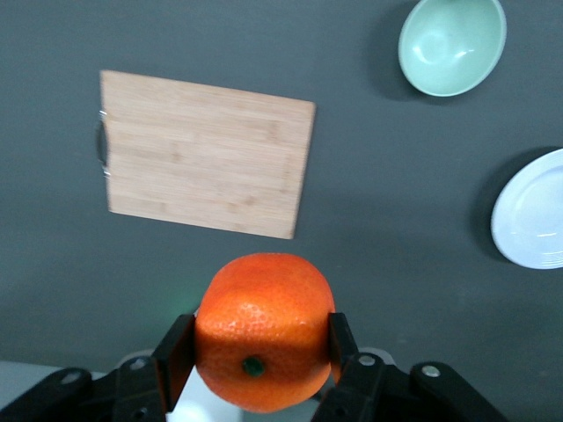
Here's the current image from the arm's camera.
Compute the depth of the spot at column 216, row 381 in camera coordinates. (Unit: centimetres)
13.9
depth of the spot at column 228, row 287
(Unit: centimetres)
14.4
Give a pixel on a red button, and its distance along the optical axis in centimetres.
Can't see any red button
